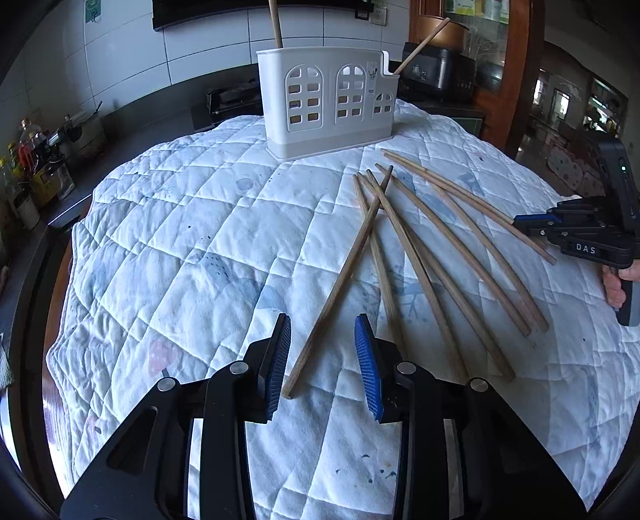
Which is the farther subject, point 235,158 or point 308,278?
point 235,158

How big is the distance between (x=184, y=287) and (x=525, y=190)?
0.441 meters

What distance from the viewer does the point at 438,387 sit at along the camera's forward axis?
0.207 feet

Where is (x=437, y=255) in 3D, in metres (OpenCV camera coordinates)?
(0.091, -0.003, 0.182)

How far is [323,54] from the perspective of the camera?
20.0cm

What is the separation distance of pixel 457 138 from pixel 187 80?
0.911 metres

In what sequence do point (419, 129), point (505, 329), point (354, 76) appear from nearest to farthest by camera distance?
point (505, 329)
point (354, 76)
point (419, 129)

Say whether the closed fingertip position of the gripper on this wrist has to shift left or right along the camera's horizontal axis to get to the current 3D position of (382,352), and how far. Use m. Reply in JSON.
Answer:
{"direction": "right", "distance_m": 0.023}

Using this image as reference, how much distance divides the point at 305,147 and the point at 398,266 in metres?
0.197

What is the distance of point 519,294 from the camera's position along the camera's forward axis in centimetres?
15.4

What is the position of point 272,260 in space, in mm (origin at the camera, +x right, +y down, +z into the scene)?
(-37, 1, 181)

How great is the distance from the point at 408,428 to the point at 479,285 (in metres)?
0.150

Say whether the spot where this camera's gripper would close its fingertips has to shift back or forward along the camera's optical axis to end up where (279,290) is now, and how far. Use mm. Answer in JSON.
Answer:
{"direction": "forward", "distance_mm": 33}

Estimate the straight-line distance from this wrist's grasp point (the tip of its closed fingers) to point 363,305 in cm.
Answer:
3.5

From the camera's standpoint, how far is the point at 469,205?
0.761 ft

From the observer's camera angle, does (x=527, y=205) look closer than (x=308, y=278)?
No

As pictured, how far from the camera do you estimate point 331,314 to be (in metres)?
0.149

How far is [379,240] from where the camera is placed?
194 millimetres

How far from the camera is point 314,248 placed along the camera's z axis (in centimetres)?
18.8

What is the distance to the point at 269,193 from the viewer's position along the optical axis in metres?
0.239

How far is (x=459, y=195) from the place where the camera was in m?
0.235

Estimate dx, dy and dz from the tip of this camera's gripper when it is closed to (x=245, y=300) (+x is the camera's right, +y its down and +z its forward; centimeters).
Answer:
(-5.1, -0.7, 2.7)

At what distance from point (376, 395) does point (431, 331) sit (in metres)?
0.086

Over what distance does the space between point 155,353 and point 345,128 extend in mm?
316

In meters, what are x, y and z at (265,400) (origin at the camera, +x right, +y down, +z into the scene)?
(-0.017, 0.043, 0.064)

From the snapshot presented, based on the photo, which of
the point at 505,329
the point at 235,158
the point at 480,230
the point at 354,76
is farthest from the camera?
the point at 235,158

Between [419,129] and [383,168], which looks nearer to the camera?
[383,168]
